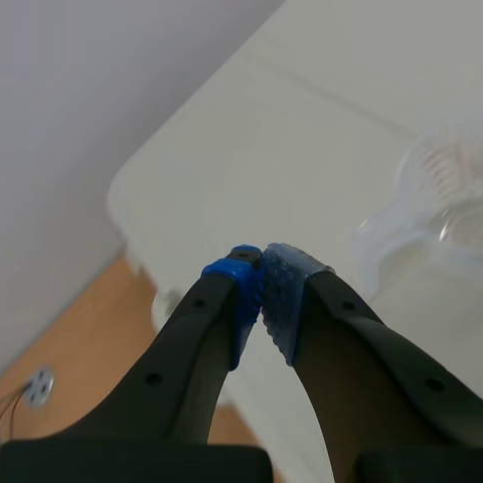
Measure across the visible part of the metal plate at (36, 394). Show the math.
True size ≈ 7.7 cm
Edges: (31, 406), (48, 368)
Size in the image = √((48 − 31)² + (406 − 368)²) = 42 px
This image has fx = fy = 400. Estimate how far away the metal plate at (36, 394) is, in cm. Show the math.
Distance from the camera = focal length × true size ÷ size in the image = 400 × 7.7 ÷ 42 = 73.3 cm
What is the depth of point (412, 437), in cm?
6.3
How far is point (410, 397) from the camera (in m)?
0.06
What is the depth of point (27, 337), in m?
0.83
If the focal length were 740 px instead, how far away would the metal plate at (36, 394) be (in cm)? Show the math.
Distance from the camera = focal length × true size ÷ size in the image = 740 × 7.7 ÷ 42 = 135.7 cm
